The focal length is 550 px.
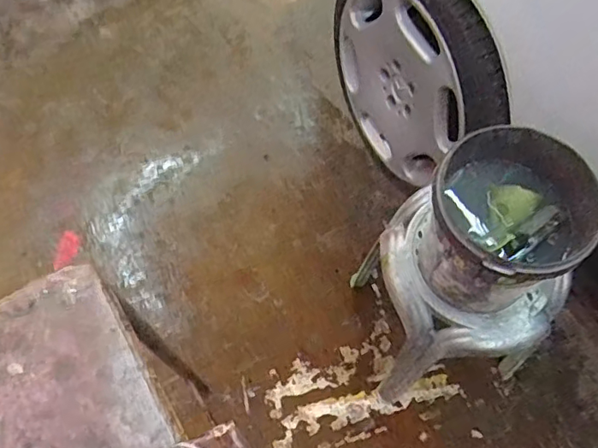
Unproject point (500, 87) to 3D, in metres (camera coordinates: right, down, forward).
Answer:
(0.355, -0.240, 0.952)

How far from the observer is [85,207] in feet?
4.748

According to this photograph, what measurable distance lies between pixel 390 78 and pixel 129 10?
0.922m

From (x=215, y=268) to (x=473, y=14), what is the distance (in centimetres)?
80.2

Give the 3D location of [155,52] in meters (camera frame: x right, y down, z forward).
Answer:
(-0.429, -0.513, 1.658)

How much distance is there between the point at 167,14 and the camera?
1.715m

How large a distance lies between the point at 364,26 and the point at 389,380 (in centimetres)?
81.1

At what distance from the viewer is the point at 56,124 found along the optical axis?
1.536 m

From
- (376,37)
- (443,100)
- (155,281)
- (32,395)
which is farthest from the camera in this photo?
(155,281)

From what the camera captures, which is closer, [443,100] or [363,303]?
[443,100]

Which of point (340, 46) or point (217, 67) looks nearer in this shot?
point (340, 46)

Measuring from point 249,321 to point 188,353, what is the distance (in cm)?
15.7

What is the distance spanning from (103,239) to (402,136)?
0.792 meters

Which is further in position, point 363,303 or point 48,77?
point 48,77

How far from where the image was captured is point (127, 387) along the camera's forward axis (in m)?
0.557

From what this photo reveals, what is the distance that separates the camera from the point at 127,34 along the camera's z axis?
1.671m

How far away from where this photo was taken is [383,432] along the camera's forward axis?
1190 millimetres

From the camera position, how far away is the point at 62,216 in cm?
143.9

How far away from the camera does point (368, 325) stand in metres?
1.294

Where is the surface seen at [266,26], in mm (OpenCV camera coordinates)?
(-99, -608, 1690)

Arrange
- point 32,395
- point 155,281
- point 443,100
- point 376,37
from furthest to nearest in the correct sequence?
point 155,281, point 376,37, point 443,100, point 32,395

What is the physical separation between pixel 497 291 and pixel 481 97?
399 millimetres

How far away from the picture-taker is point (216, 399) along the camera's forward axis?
3.928 ft
